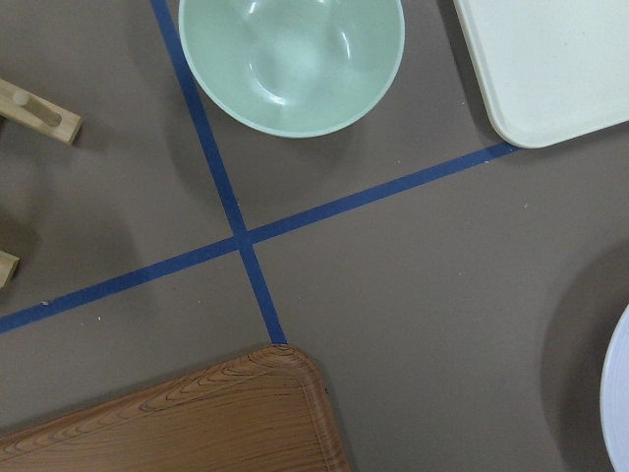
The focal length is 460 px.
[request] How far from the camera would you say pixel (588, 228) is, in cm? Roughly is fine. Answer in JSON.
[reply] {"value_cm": 35}
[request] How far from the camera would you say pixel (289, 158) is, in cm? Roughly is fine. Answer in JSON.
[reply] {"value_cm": 33}
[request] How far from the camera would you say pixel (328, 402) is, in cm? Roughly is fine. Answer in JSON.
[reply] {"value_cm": 32}
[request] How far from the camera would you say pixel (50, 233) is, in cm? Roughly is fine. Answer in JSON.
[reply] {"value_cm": 31}
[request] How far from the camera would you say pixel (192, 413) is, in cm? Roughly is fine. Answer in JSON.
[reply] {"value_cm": 30}
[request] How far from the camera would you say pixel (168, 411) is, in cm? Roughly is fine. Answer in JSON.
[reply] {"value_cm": 30}
